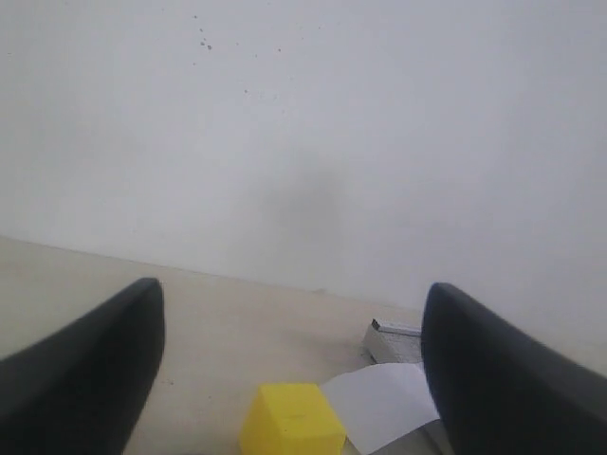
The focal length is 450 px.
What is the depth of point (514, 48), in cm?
70.1
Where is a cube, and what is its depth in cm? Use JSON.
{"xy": [291, 421], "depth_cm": 36.9}
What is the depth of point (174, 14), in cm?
57.2
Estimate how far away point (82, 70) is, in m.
0.566
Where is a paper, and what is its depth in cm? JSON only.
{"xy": [382, 402], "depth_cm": 50.0}
